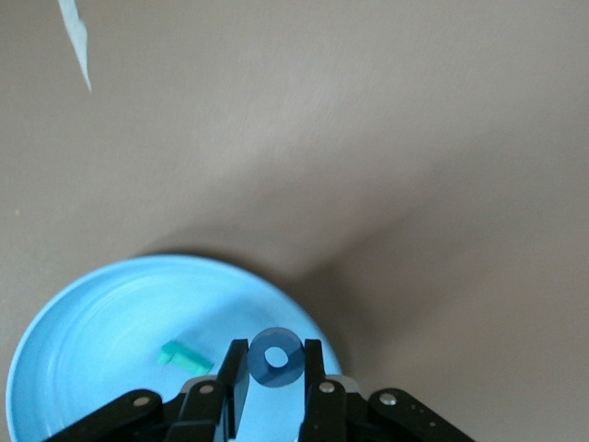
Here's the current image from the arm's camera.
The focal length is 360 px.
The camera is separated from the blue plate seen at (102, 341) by 22.2 centimetres.
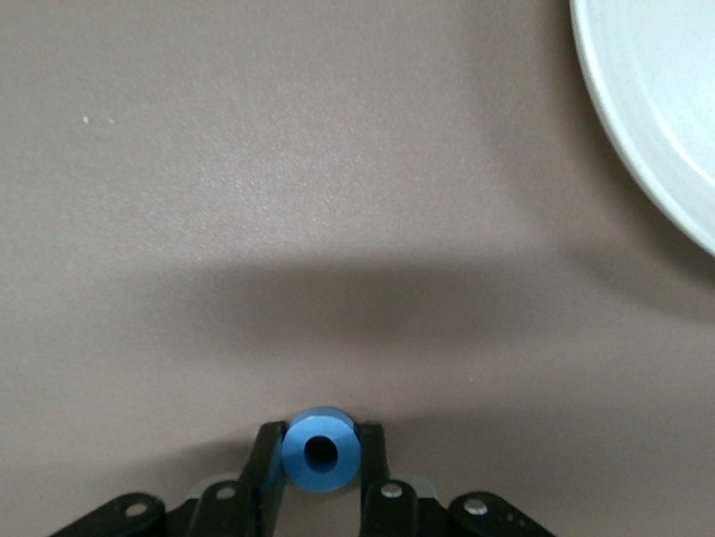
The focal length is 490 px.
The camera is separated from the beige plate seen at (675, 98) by 15.4 centimetres.
